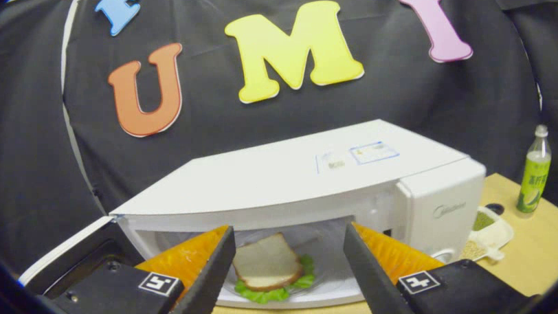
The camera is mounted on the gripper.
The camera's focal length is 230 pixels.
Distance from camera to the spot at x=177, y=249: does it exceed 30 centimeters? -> no
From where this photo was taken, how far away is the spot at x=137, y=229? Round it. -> I'd estimate 22 centimeters.
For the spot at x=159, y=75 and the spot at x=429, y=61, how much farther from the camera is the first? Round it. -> It's 11 centimeters farther away.
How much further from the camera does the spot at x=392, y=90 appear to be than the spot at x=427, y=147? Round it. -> It's 30 centimeters farther away.
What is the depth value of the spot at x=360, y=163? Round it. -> 23 centimeters.
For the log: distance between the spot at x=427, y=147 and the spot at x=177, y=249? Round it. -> I get 27 centimeters.
